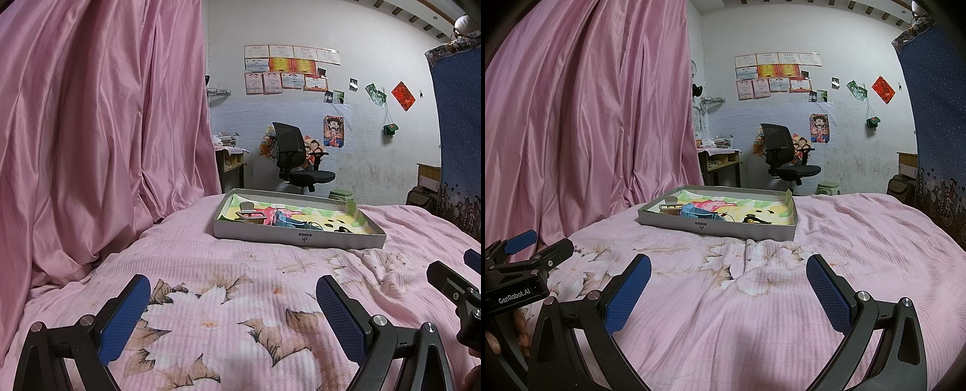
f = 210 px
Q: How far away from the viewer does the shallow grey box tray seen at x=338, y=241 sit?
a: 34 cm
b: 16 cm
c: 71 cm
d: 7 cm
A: a: 34 cm
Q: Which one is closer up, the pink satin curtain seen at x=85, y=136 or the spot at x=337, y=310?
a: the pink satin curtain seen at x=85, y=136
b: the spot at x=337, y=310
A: b: the spot at x=337, y=310
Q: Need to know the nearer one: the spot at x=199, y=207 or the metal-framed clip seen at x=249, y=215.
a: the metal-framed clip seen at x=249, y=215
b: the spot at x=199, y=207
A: a: the metal-framed clip seen at x=249, y=215
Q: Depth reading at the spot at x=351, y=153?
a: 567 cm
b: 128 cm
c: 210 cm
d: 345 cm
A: c: 210 cm
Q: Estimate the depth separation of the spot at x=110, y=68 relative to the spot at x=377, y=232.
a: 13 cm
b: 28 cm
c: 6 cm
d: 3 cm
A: a: 13 cm
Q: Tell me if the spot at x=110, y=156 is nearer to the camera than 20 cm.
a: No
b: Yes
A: a: No
